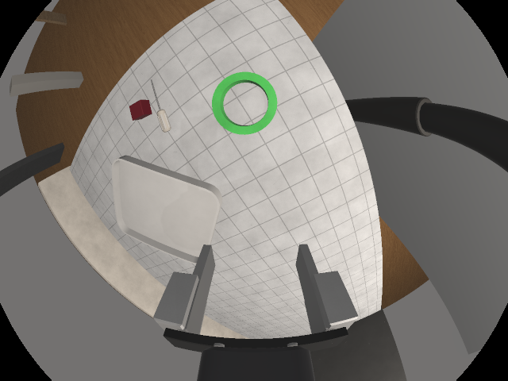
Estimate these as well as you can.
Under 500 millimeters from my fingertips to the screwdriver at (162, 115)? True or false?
True

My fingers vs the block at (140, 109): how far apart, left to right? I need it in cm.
20.6 centimeters left

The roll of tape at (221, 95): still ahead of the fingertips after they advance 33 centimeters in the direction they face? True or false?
False

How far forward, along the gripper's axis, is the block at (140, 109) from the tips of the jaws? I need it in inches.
6.9 inches

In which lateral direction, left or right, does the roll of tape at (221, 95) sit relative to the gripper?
Left

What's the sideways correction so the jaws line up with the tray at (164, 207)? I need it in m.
0.207 meters left

